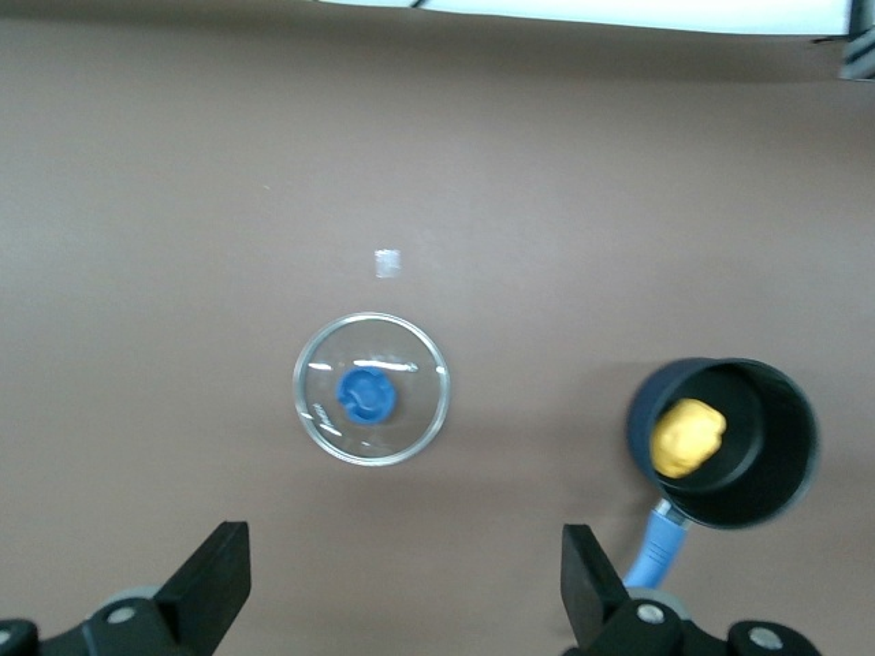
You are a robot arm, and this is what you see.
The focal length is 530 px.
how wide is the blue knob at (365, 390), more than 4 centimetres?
yes
